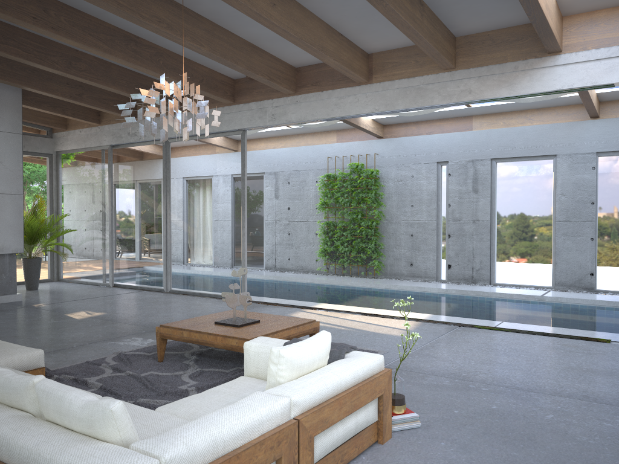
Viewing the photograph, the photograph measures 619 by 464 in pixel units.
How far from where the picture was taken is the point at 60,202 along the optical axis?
444 inches

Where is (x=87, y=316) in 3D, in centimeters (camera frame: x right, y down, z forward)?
(-300, 114, 726)

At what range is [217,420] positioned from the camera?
210cm

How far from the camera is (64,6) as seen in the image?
604cm

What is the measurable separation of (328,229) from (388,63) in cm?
583

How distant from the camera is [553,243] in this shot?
32.5 ft

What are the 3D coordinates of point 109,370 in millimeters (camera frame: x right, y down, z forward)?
(-1726, 1199, 4632)

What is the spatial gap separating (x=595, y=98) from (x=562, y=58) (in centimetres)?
364

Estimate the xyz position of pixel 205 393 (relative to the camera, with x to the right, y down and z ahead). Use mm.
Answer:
(-603, 940, 3118)

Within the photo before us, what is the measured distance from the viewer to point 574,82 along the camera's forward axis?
5781 mm

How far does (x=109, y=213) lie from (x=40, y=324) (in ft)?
13.0

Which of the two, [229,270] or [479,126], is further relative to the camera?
[479,126]

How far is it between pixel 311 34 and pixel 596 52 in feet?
9.94

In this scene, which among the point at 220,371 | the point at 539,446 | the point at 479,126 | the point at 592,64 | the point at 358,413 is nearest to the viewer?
the point at 358,413

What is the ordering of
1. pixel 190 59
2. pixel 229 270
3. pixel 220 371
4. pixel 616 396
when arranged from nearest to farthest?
pixel 616 396 → pixel 220 371 → pixel 190 59 → pixel 229 270

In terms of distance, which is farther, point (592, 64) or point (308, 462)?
point (592, 64)

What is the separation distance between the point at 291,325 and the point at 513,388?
6.30 ft

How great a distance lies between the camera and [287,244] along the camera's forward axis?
13227 millimetres

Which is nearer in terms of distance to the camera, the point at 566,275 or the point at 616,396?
the point at 616,396

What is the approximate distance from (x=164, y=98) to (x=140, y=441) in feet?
9.66

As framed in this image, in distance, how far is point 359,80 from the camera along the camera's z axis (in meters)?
7.08

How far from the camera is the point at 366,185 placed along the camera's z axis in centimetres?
1176

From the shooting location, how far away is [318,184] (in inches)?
487
